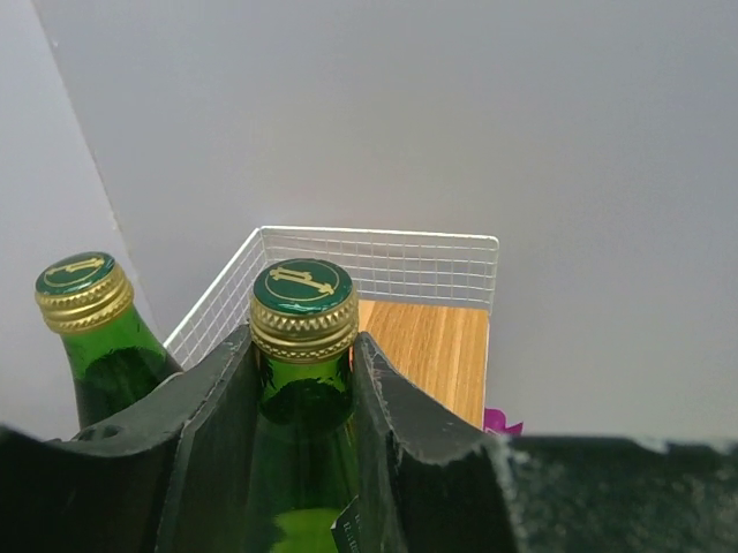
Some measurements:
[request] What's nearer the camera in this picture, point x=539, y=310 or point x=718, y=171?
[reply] Point x=718, y=171
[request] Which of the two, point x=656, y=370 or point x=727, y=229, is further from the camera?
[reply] Point x=656, y=370
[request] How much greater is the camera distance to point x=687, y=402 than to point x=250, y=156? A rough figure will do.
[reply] Approximately 14 centimetres
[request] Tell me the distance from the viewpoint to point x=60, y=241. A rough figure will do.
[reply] Approximately 35 centimetres
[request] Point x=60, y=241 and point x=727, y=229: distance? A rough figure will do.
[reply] Approximately 51 centimetres
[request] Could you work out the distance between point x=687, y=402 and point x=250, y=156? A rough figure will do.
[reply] Approximately 48 centimetres
